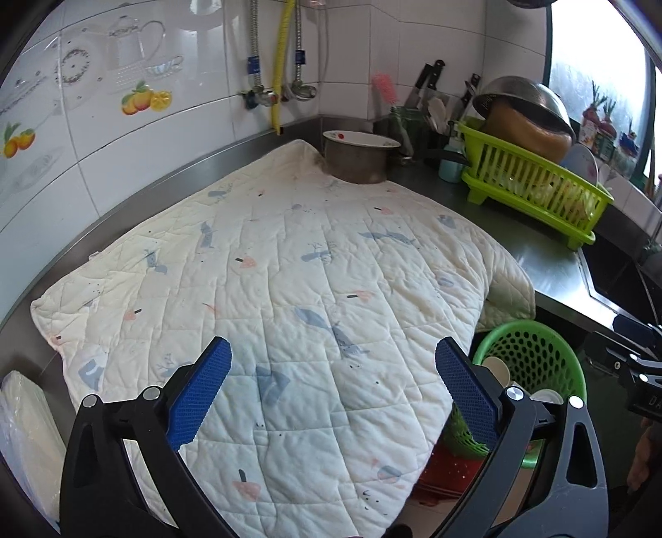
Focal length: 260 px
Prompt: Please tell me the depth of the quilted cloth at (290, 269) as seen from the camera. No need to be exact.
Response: Around 0.36 m.

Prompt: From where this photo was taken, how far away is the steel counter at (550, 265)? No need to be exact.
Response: About 0.39 m.

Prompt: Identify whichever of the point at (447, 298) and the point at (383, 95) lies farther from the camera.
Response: Probably the point at (383, 95).

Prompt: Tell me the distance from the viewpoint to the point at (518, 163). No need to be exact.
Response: 0.41 m, roughly.

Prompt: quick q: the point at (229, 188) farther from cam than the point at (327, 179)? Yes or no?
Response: No

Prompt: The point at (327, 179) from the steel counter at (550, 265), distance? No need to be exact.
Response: roughly 0.54 m

